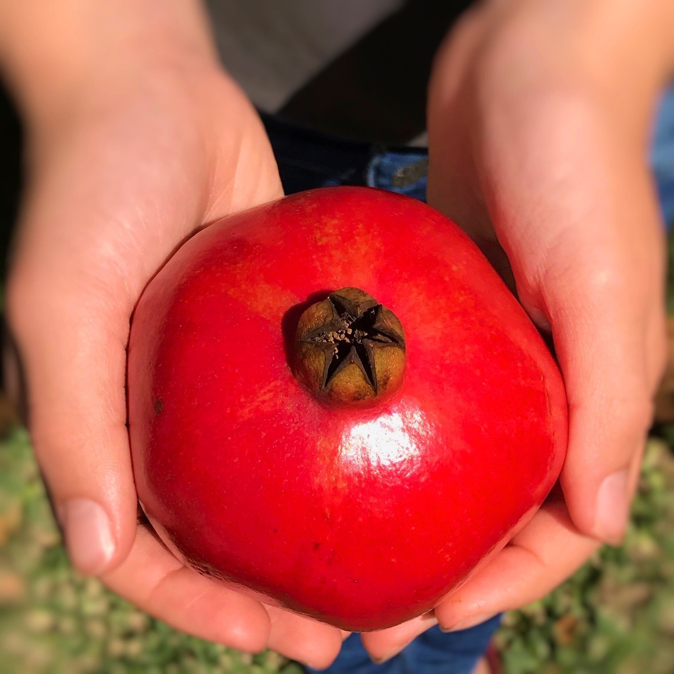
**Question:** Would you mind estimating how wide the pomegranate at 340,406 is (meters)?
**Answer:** 0.098 m

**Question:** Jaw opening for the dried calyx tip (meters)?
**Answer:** 0.024 m

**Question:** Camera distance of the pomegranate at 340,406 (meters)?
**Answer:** 0.234 m

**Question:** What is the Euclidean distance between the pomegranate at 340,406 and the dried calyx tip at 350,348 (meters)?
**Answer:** 0.013 m

